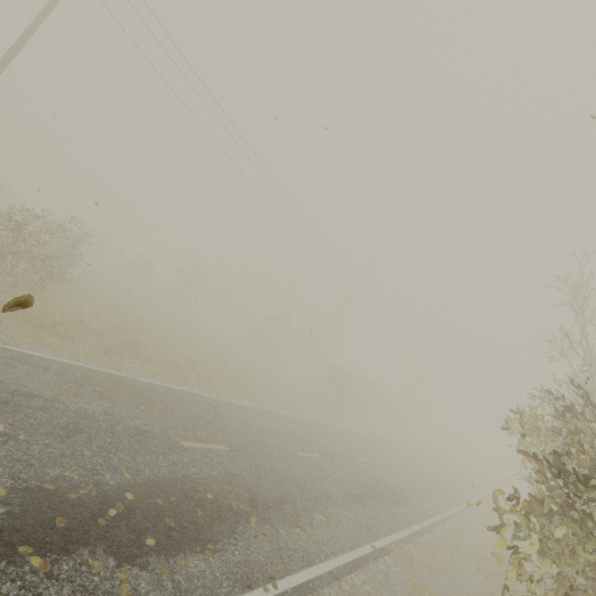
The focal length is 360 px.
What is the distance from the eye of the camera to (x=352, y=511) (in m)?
10.5

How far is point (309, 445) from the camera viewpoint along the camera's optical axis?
1428 cm

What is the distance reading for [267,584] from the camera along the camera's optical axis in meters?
5.99

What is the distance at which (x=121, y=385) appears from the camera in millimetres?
10124

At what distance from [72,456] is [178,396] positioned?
5.54 meters

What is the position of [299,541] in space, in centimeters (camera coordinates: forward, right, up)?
(752, 7, -477)

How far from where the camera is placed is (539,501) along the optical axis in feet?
15.2

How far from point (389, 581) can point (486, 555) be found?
7408 mm

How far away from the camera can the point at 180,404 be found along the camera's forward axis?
11061mm

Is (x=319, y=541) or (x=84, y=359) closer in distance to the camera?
(x=319, y=541)

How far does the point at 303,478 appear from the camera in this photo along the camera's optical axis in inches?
420

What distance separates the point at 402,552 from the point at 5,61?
19588mm

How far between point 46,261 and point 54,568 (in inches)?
532

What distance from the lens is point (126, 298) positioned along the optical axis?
2243 cm

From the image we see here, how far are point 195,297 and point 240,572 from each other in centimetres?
3172

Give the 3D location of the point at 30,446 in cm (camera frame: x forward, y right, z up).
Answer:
(587, -394, -217)

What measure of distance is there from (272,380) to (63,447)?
1691 cm

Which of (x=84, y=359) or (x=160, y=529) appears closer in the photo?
(x=160, y=529)

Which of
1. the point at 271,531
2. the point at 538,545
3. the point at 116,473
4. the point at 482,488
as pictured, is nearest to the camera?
the point at 538,545

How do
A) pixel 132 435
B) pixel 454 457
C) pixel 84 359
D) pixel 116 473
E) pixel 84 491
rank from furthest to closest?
pixel 454 457 > pixel 84 359 > pixel 132 435 > pixel 116 473 > pixel 84 491

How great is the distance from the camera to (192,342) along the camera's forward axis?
2073 centimetres

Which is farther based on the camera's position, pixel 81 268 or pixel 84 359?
pixel 81 268

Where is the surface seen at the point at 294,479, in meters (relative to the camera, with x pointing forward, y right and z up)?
(10.23, -0.07, -4.87)
